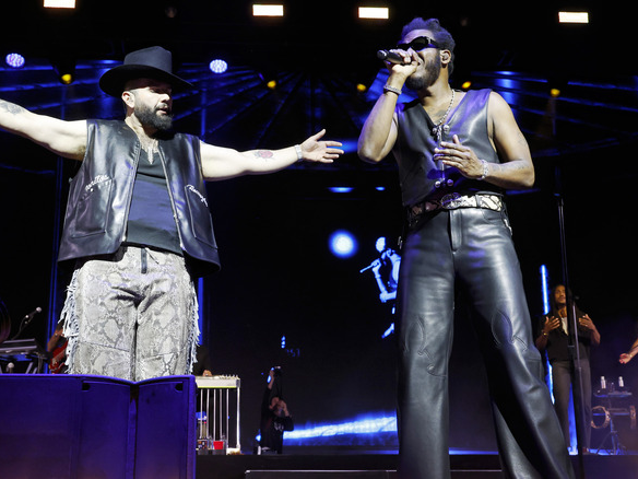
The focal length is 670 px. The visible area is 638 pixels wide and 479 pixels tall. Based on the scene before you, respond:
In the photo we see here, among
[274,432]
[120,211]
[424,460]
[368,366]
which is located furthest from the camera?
[368,366]

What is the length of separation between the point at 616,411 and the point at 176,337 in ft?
30.8

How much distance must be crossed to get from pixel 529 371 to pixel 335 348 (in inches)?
366

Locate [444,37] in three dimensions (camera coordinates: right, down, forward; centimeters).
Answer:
(57, -92, 309)

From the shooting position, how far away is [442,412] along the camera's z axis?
261 cm

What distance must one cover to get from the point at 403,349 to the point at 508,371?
402 mm

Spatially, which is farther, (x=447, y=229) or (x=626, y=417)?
(x=626, y=417)

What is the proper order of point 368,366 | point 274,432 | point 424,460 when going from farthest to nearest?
1. point 368,366
2. point 274,432
3. point 424,460

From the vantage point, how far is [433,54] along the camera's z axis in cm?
302

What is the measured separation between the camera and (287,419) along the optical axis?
965 centimetres

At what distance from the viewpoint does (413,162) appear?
9.65 feet

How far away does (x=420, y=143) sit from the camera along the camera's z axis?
2.92 m

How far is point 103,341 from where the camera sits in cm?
282

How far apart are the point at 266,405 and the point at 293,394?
1.62 m

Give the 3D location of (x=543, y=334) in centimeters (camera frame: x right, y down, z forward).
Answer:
(280, 118, 849)

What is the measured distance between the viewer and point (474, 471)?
441 cm

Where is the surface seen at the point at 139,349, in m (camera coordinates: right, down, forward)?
(-0.79, 0.48, 2.92)

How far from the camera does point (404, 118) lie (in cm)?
302

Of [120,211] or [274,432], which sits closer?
[120,211]

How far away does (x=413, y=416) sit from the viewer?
2590mm

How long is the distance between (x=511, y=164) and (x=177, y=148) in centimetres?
159

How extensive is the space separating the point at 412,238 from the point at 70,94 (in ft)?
25.4
